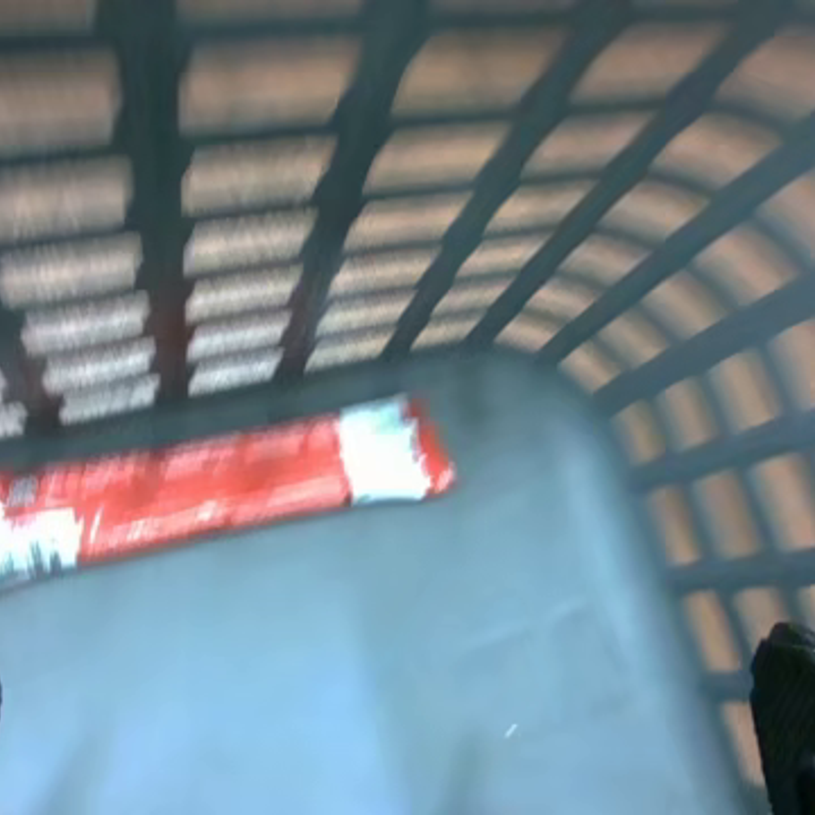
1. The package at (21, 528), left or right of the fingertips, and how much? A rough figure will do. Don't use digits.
ten centimetres left
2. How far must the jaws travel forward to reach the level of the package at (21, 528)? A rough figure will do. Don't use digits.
eleven centimetres
